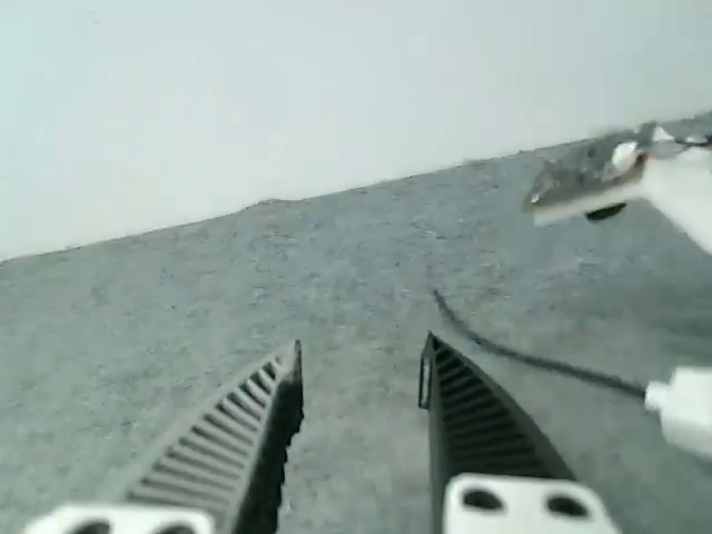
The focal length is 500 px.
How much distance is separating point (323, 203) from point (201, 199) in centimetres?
11.2

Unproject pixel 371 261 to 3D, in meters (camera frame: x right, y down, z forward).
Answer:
(0.013, -0.004, 0.357)

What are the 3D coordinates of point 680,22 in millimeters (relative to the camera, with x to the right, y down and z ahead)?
(256, -191, 390)

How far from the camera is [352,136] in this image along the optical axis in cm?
43.0

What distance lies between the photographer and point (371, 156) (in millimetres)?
441

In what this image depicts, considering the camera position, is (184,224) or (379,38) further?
(184,224)

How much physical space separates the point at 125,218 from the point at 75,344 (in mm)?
152

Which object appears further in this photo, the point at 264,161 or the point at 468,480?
the point at 264,161

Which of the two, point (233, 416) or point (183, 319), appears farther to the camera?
point (183, 319)

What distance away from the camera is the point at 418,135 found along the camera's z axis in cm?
43.2

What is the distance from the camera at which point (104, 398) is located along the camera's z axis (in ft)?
0.985

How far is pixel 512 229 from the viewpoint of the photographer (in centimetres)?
35.3

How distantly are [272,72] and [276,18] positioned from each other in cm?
4.0

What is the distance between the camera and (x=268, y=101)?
16.18 inches

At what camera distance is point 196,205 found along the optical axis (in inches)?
18.11

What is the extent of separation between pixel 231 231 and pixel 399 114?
175 mm

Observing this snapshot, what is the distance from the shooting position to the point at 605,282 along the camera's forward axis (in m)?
0.293
